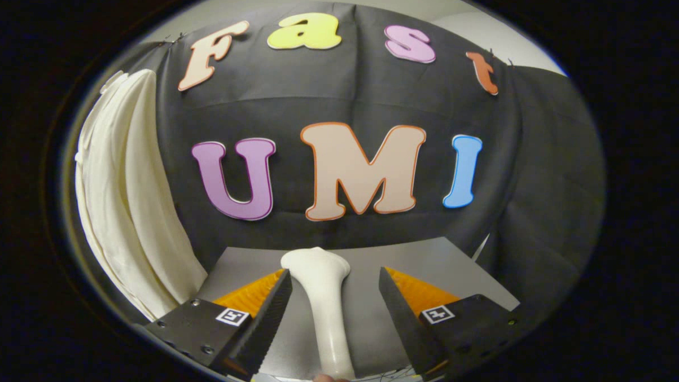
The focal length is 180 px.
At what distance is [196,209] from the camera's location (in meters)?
0.471

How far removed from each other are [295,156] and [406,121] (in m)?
0.323

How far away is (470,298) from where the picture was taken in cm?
6.2

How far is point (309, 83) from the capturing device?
0.393m

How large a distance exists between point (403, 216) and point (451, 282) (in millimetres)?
309

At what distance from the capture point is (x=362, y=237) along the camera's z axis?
1.860ft

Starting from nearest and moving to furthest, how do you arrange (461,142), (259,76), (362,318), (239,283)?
(362,318)
(239,283)
(259,76)
(461,142)

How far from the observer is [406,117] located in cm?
44.3

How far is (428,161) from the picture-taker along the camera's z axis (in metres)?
0.493

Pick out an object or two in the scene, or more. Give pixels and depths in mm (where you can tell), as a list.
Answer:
- clothes (127, 199)
- black cloth wall (539, 171)
- garment steamer (324, 306)
- grey table (443, 260): 348 mm

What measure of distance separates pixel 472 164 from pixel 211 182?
855 mm

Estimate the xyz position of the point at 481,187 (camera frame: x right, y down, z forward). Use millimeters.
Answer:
(546, -17, 544)

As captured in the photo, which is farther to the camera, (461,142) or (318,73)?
(461,142)

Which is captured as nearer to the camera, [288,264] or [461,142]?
[288,264]

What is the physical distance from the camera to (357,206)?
20.66 inches

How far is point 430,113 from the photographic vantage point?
0.442 metres

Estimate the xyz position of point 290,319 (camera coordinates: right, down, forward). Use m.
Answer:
(-0.077, 0.231, 0.208)

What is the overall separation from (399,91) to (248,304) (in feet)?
1.871
